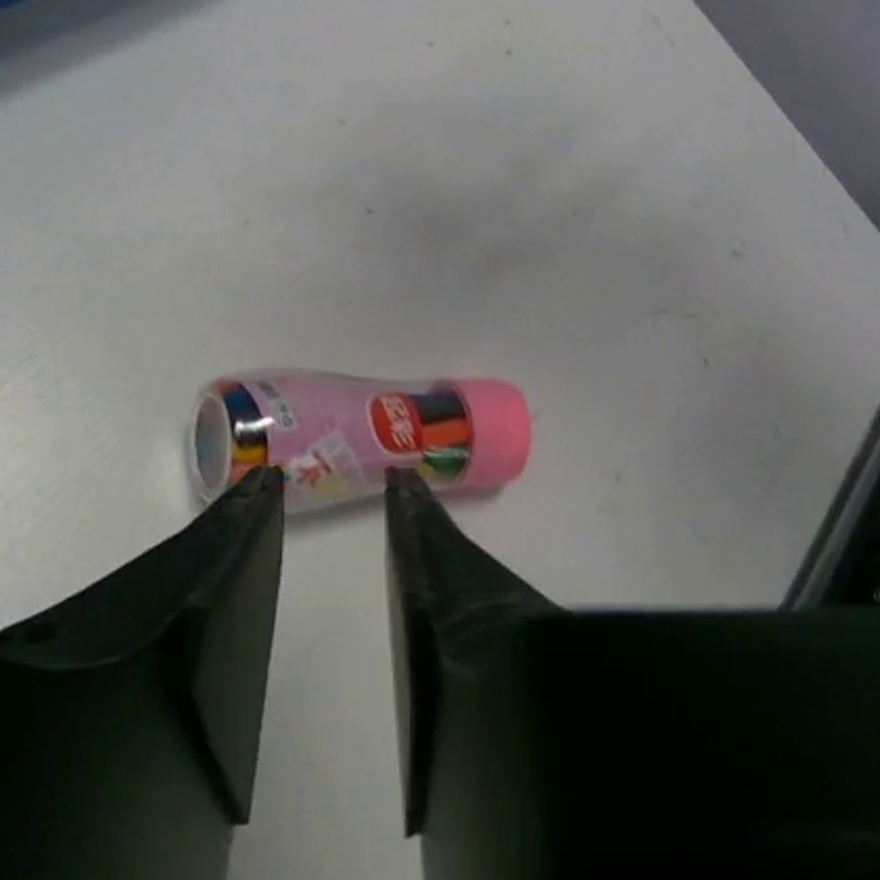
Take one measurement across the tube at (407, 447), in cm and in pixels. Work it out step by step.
True size ~ 12.8 cm
Edges: (189, 436), (529, 454)
Apparent size = sqrt((529 - 189)**2 + (454 - 436)**2) = 340 px
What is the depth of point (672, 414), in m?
0.41
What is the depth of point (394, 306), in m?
0.35
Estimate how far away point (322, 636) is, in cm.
29.2
